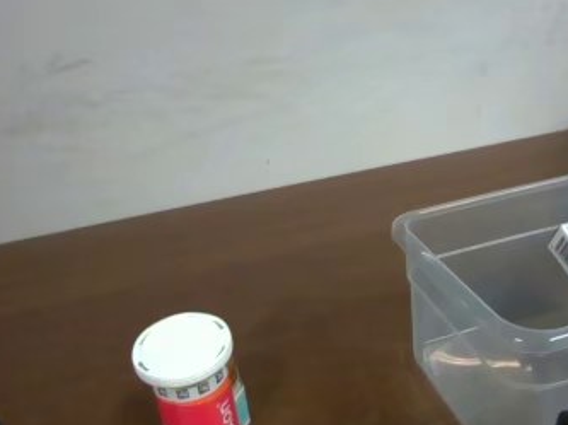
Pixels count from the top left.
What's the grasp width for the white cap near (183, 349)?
Close to 1.3 inches.
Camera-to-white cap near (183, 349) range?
Roughly 7.2 inches.
